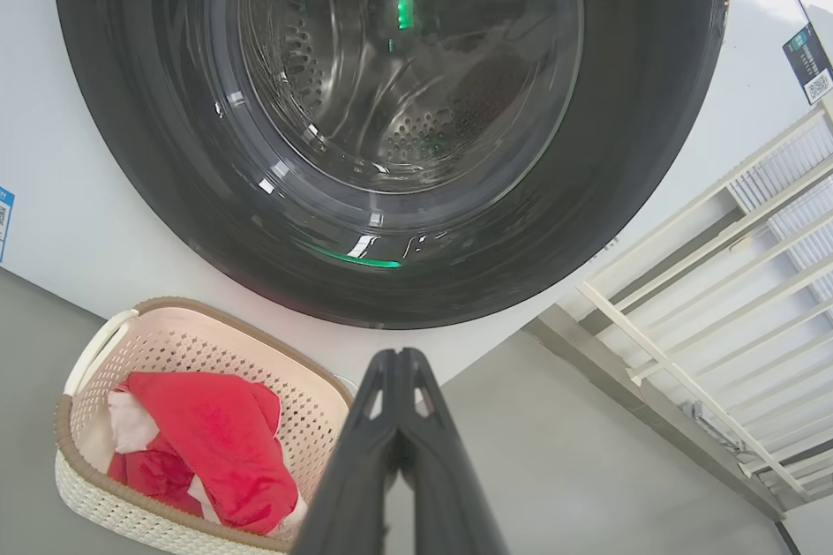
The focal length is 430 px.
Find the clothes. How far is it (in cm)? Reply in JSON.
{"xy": [211, 433], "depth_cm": 42.0}
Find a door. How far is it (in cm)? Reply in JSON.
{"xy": [185, 230], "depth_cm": 40.3}
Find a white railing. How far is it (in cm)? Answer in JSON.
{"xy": [803, 318], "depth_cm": 143.7}
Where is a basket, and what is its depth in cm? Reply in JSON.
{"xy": [96, 505], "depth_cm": 33.7}
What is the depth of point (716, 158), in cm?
38.5
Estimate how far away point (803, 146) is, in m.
1.165
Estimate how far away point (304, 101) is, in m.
0.409
